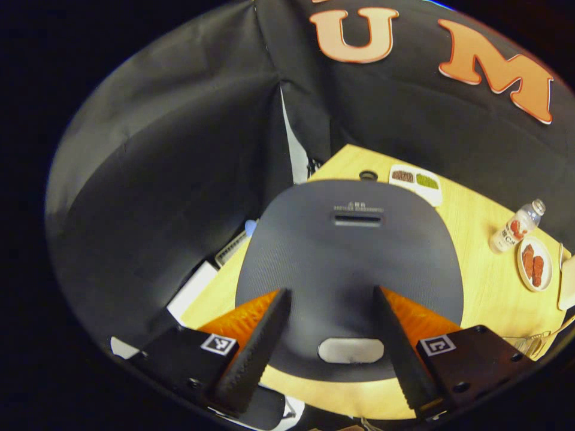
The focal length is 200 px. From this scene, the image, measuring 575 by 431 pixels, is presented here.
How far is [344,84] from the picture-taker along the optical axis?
0.515m

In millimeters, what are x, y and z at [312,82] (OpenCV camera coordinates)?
(68, -653, 641)

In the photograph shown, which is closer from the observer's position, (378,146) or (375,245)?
(375,245)

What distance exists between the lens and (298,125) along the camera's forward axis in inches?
34.73

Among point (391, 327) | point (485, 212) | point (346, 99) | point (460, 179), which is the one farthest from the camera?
point (346, 99)

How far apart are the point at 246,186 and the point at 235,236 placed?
0.369 meters

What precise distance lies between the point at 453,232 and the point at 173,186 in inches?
33.69

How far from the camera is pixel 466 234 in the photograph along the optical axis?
0.303 meters

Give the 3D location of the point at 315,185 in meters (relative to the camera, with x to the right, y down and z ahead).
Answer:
(0.033, -0.042, 0.228)

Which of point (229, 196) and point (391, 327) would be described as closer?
point (391, 327)

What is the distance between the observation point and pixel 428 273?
132mm

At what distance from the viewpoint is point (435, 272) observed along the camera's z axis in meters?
0.130

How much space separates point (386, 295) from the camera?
0.116 metres

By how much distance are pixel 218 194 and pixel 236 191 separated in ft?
0.392

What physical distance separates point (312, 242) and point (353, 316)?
8.5cm

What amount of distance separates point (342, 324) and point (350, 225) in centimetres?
10.8

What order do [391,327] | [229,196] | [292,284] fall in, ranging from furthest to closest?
[229,196], [292,284], [391,327]

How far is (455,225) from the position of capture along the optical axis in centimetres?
32.7

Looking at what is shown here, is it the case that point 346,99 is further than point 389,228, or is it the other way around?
point 346,99

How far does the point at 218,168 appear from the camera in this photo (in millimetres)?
742

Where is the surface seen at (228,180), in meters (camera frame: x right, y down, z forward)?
(-0.274, -0.178, 0.835)

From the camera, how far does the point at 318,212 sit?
0.661 ft

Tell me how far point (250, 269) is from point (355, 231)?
0.110 meters
